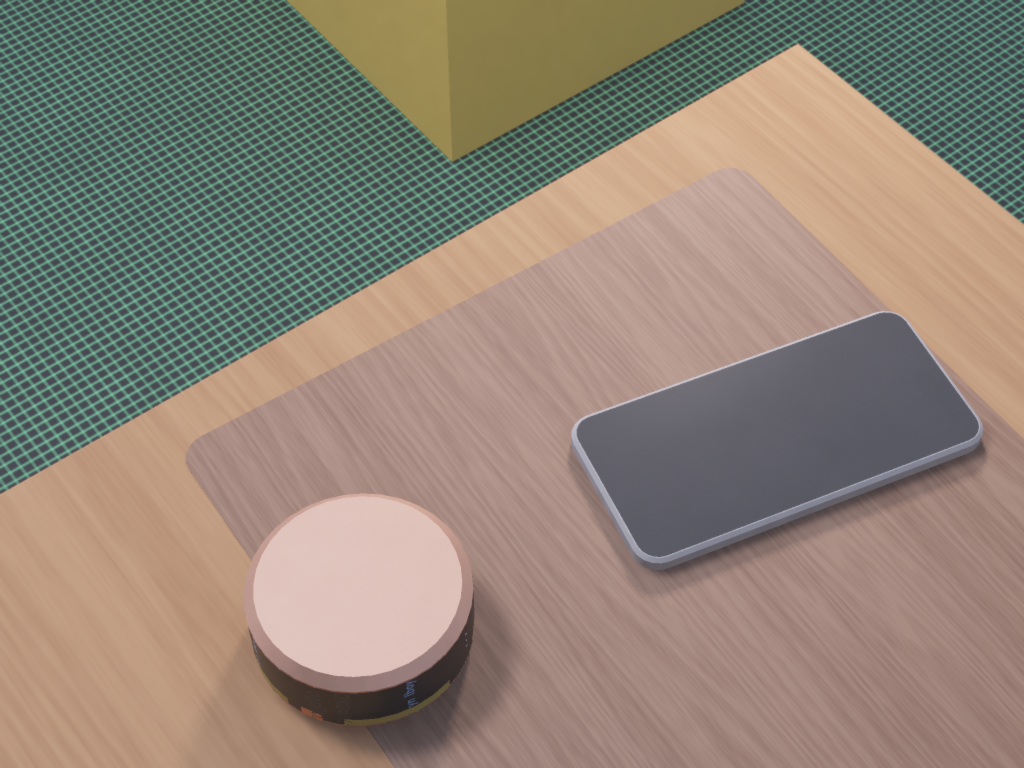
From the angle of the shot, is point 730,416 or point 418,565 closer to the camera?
point 418,565

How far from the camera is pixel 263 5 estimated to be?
7.297 feet

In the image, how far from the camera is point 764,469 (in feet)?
2.425

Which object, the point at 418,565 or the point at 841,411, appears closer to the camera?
the point at 418,565

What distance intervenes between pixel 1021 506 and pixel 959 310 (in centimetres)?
10.3

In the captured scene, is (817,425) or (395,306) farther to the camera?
(395,306)

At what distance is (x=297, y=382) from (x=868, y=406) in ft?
0.785

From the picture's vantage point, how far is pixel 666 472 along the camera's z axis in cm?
73.8

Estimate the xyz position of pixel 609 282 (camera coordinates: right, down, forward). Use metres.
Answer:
(0.043, -0.045, 0.809)

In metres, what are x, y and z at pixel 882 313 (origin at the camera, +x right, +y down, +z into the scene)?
(0.159, -0.030, 0.788)

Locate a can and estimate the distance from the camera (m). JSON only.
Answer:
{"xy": [360, 609], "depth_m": 0.670}

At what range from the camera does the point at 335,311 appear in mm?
800

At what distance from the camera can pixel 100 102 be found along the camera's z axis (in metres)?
2.124

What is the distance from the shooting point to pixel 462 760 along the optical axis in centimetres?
67.2

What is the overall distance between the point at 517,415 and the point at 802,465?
0.392 feet

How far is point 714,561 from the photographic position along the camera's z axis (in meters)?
0.723

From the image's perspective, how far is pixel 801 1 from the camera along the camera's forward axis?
2227 mm

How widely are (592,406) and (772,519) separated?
0.093 meters
